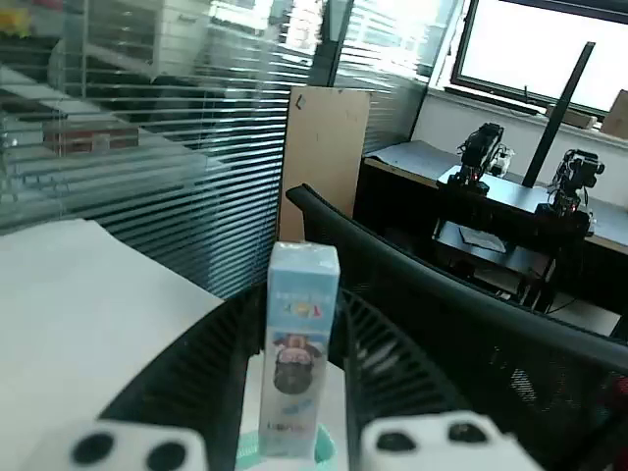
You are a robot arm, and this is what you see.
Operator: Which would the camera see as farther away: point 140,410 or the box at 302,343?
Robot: The box at 302,343.
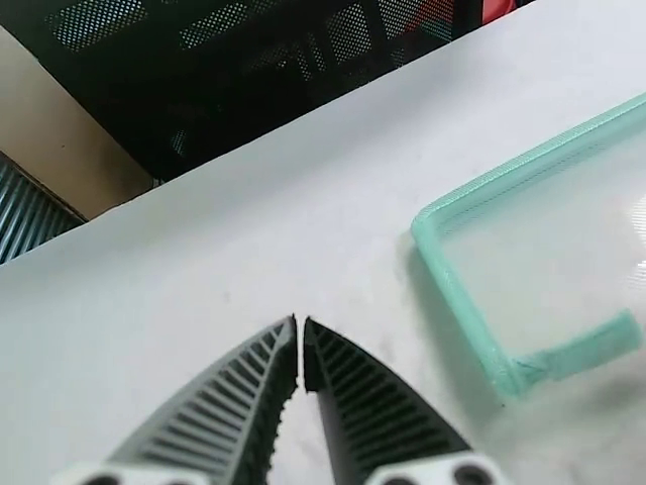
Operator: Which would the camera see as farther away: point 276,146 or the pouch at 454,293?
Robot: Point 276,146.
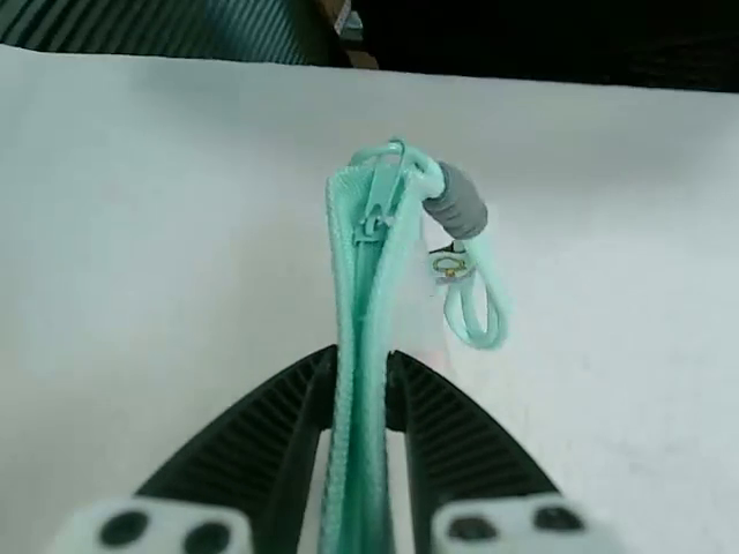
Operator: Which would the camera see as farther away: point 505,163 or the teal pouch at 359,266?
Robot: Point 505,163.
